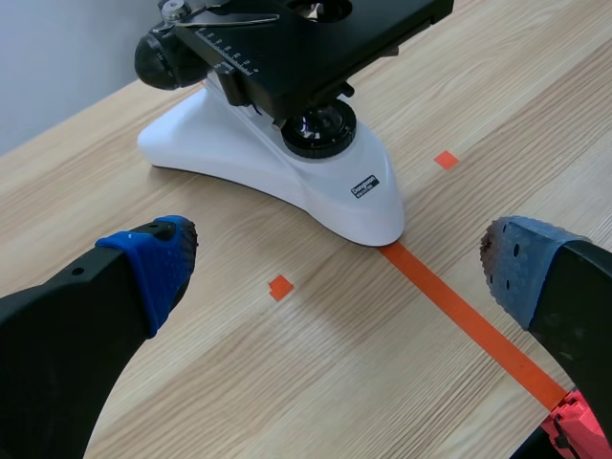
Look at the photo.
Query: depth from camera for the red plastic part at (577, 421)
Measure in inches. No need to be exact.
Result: Seen from the camera, the red plastic part at (577, 421) lies at a depth of 10 inches.
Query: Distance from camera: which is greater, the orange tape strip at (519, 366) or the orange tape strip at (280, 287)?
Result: Of the two, the orange tape strip at (519, 366) and the orange tape strip at (280, 287), the farther is the orange tape strip at (280, 287).
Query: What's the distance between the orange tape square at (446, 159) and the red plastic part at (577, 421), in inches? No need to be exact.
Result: The distance from the orange tape square at (446, 159) to the red plastic part at (577, 421) is 10 inches.
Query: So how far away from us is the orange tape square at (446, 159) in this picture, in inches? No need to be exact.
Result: From the lens, the orange tape square at (446, 159) is about 15 inches away.
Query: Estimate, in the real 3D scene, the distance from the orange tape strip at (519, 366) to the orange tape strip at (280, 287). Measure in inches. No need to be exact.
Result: Going straight from the orange tape strip at (519, 366) to the orange tape strip at (280, 287) covers 8 inches.
